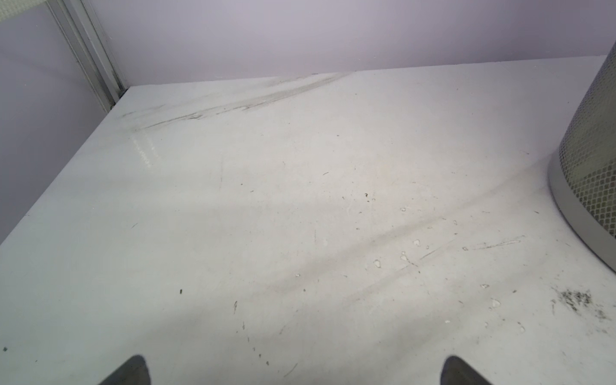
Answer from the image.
Pick the nearer of the point at column 382, row 56 and the point at column 135, row 263.
Answer:
The point at column 135, row 263
Guess how far the point at column 544, row 82 is from the lens.
Answer:
~35.1 cm
In three-dimensional space, how far apart are the point at column 382, row 56 and the point at column 19, row 160?
Answer:
~44.0 cm
So how far away from us is the point at column 407, row 165 in this picture?
Answer:
~26.4 cm
